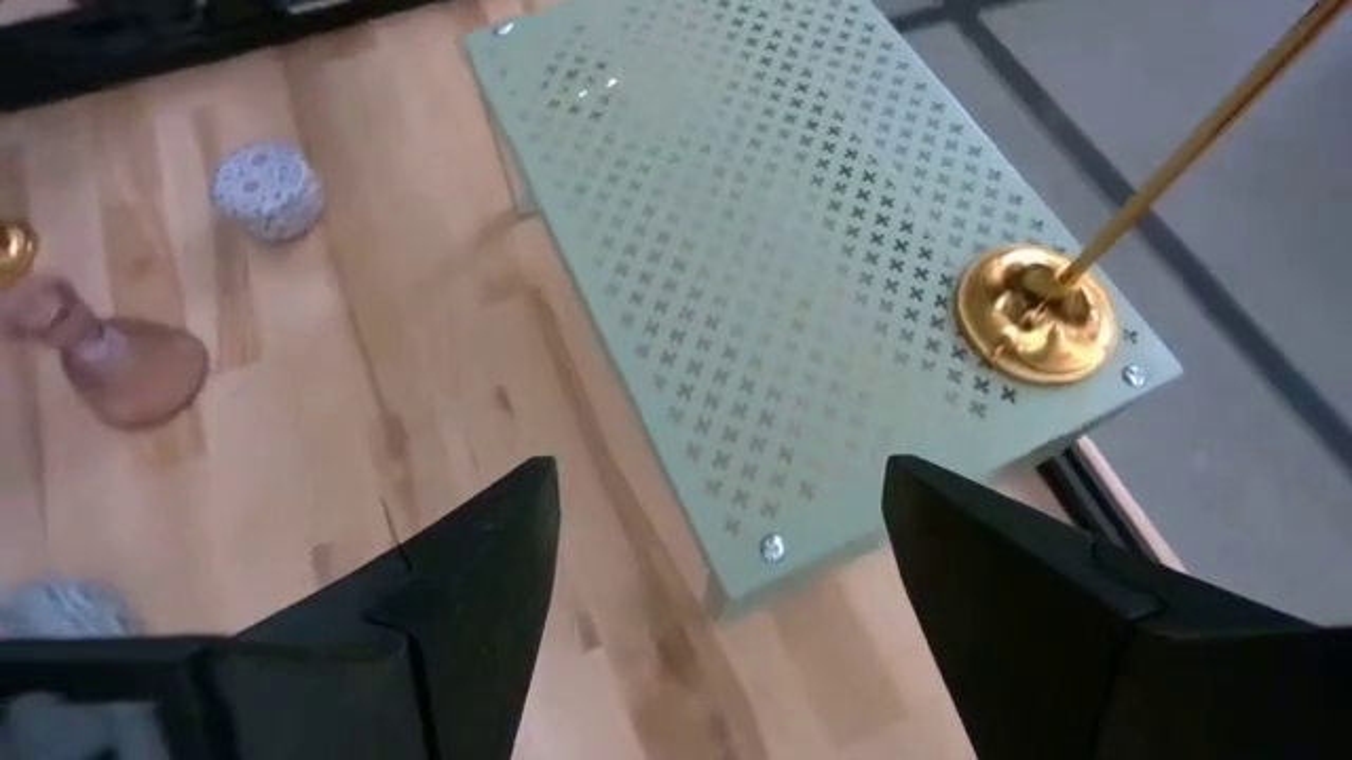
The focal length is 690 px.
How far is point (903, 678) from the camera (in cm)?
35.7
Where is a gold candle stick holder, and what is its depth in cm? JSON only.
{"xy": [1040, 328], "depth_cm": 27.7}
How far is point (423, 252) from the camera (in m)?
0.47
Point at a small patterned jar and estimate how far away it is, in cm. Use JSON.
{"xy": [265, 191], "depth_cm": 43.4}
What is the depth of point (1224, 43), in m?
1.79
